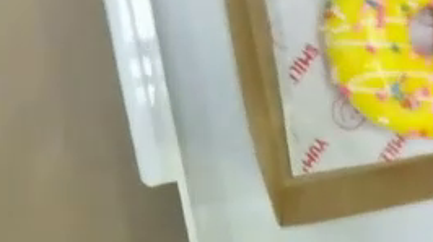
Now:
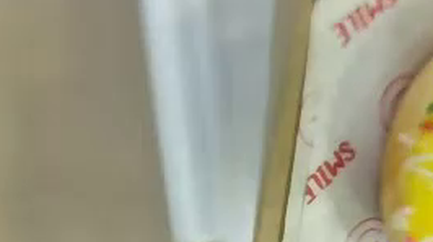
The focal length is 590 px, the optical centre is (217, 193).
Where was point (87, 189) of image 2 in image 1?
[46, 188]
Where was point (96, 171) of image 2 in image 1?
[53, 169]
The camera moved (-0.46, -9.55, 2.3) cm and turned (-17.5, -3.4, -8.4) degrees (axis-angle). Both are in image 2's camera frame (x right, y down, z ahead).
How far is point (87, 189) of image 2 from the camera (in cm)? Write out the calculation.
Match in image 1: (46, 188)
Lens distortion: too large to triangulate
Estimated depth ≈ 24.4 cm
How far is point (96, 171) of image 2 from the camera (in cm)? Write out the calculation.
Match in image 1: (53, 169)
Lens distortion: too large to triangulate
Estimated depth ≈ 23.9 cm
